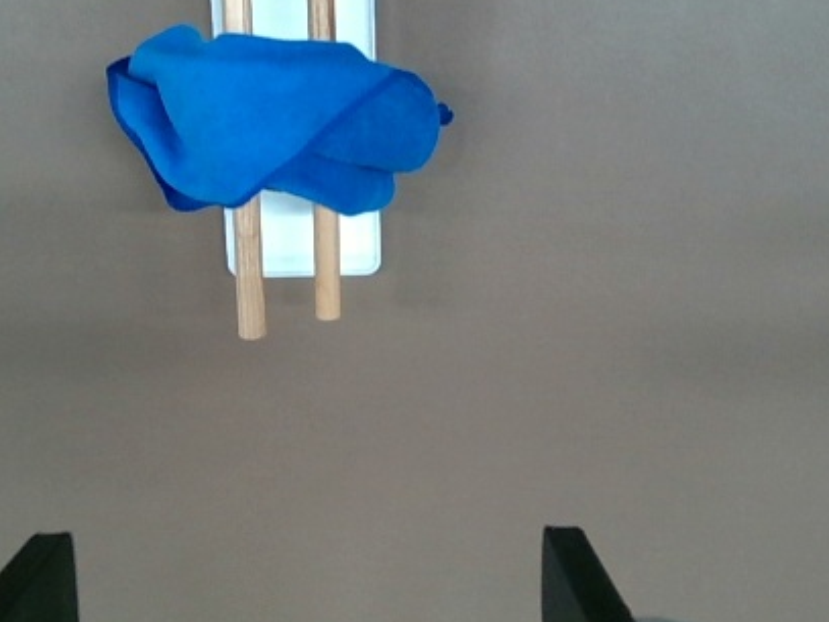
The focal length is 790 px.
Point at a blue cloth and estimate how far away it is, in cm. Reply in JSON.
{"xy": [231, 115], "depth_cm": 38.9}
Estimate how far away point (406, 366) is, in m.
0.573
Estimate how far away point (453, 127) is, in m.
0.537
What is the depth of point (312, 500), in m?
0.596
